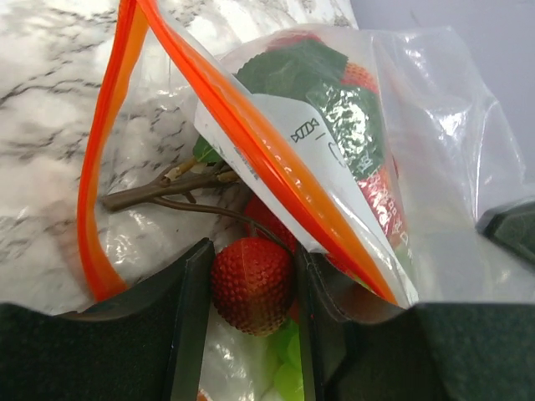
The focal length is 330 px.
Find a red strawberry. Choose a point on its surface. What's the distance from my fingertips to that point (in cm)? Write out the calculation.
Where the fingertips would meet: pixel (254, 245), depth ≈ 14.9 cm
Red strawberry: pixel (252, 288), depth ≈ 12.1 cm
Forward = object depth - fingertip depth = 12.1 - 14.9 = -2.8 cm
Right of the fingertips ≈ 0.0 cm
Down from the fingertips ≈ 1.2 cm
Straight-line distance = √(forward² + right² + down²) = √((-2.8)² + 0.0² + 1.2²) = 3.0 cm
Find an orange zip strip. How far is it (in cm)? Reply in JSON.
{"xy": [252, 138], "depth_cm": 10.0}
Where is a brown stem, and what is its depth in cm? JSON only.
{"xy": [160, 195], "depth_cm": 13.8}
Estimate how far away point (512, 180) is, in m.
0.448
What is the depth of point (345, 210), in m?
0.112
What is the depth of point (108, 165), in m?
0.127
